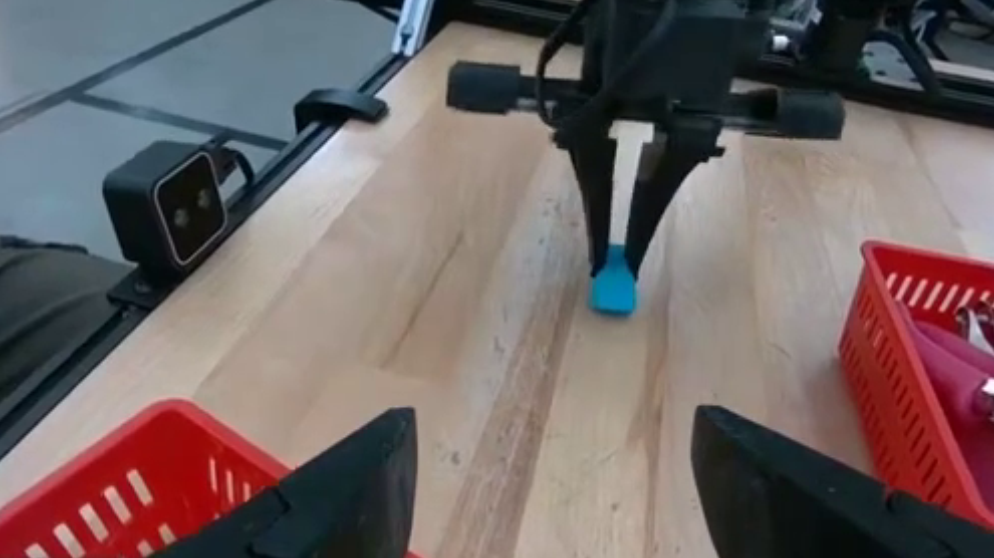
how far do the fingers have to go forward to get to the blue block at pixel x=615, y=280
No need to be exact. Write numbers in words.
eight inches
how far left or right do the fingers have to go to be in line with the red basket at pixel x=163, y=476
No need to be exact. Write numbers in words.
left four inches
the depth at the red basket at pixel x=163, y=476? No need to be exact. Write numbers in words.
seven inches
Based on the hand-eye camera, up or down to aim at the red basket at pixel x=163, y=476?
down
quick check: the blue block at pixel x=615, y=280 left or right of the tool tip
right
